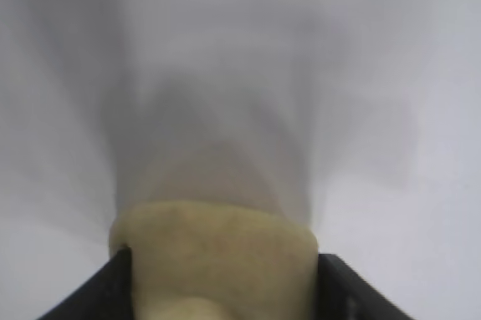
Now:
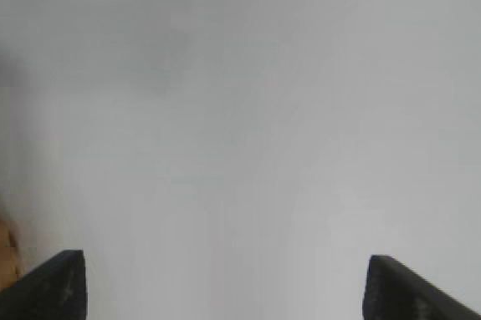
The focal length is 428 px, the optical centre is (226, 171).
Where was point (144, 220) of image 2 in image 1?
out of view
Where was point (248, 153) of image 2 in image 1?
out of view
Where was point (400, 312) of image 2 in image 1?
on the gripper
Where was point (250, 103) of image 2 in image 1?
out of view
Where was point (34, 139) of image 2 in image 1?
out of view
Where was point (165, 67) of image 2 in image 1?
out of view
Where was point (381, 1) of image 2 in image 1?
out of view
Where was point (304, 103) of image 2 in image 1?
out of view
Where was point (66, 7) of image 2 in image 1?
out of view
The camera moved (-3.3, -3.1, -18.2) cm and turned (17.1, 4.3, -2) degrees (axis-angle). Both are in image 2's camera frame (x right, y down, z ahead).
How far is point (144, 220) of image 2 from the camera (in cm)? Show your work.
Same point in image 1: out of view, so can't triangulate
Depth by eye ≈ 31.2 cm
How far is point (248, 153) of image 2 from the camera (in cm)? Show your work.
Same point in image 1: out of view, so can't triangulate
Depth by eye ≈ 31.0 cm
